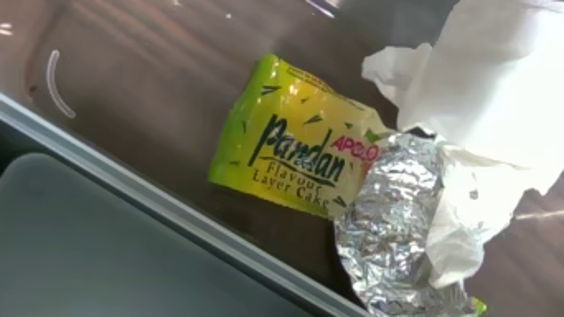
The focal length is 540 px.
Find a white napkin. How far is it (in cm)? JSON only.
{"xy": [490, 89], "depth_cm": 20.0}
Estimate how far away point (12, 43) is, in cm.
23.6
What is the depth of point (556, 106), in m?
0.209
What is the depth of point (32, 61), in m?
0.237
